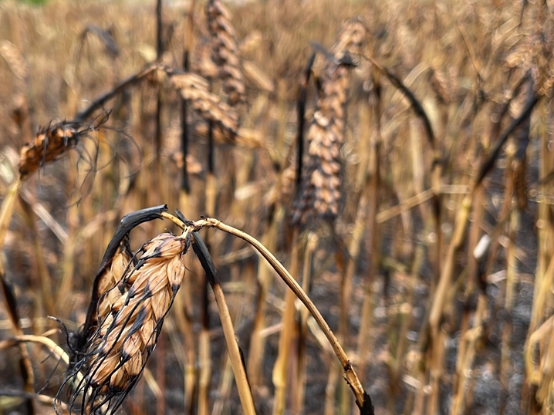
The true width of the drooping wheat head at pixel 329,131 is 1.4 cm.
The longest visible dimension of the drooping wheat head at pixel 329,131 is 8.5 cm.
